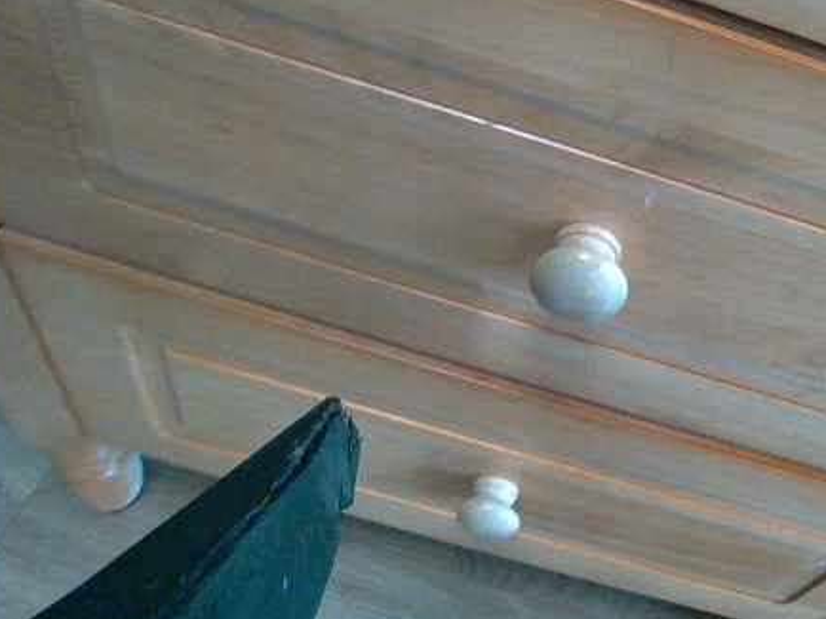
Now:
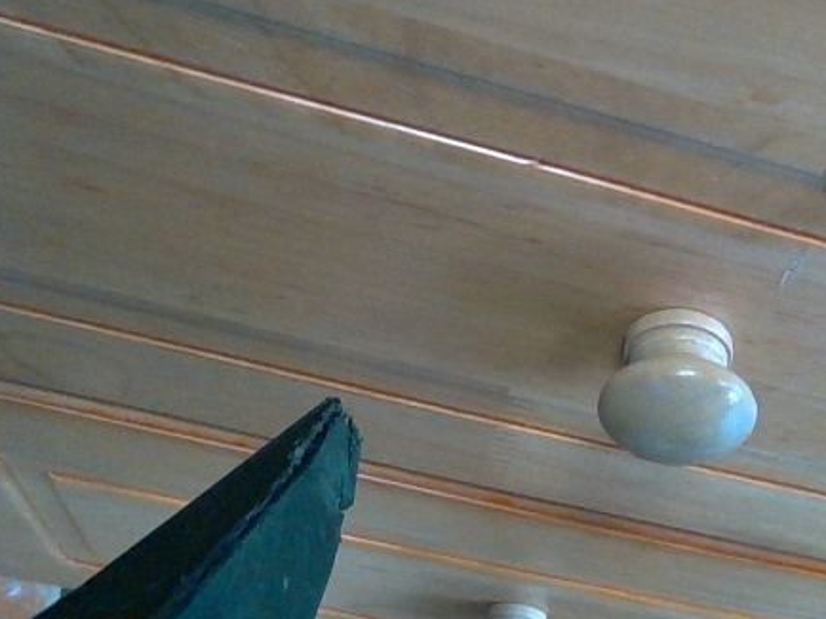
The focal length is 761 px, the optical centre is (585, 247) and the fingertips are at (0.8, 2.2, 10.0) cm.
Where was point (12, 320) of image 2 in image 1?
[161, 223]
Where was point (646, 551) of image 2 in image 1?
[585, 425]
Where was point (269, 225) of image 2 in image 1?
[334, 159]
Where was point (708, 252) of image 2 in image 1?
[598, 184]
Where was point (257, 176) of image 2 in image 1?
[329, 127]
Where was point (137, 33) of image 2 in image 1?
[269, 40]
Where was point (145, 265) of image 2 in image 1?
[254, 185]
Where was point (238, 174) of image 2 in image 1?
[318, 125]
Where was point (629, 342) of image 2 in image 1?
[554, 243]
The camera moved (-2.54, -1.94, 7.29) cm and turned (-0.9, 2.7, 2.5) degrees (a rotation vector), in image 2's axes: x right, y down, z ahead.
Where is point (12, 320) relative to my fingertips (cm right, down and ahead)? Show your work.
Match in image 1: (161, 223)
Lens distortion: small
Without the rotation = (161, 223) rotated by (0.9, -2.7, -2.5) degrees = (112, 230)
Disparity in x = 112 − 12 = 100 px
Pixels from centre = 112 − 585 = -473 px
Depth = (focal length × move right − pixels from centre × move ahead) / disparity = (761 × (-2.54) − (-473) × 7.29) / 100 = (-1932.94 − (-3448.17)) / 100 = 1515.23 / 100 = 15.2 cm
Right of the camera ≈ -11.6 cm
Down from the camera ≈ 1.5 cm
Offset = (right, down, depth) − fingertips = (-11.6, 1.5, 15.2) − (0.8, 2.2, 10.0) = (-12.4, -0.7, 5.2) cm
Would the fingertips close on that exact spot? no
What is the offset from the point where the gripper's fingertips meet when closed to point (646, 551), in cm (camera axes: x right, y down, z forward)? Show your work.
Match in image 1: (585, 425)
Lens distortion: small
Without the rotation = (585, 425) rotated by (0.9, -2.7, -2.5) degrees = (557, 413)
Disparity in y = 413 − 551 = -138 px
Pixels from centre = 413 − 247 = 166 px
Depth = (focal length × move down − pixels from centre × move ahead) / disparity = (761 × (-1.94) − 166 × 7.29) / (-138) = (-1476.34 − 1210.14) / (-138) = -2686.48 / (-138) = 19.5 cm
Right of the camera = (x − centre x) × depth / focal length = (646 − 585) × 19.5 / 761 = 1.6 cm
Down from the camera = (y − centre y) × depth / focal length = (551 − 247) × 19.5 / 761 = 7.8 cm
Offset = (right, down, depth) − fingertips = (1.6, 7.8, 19.5) − (0.8, 2.2, 10.0) = (0.8, 5.6, 9.5) cm
Would the fingertips close on that exact spot? no
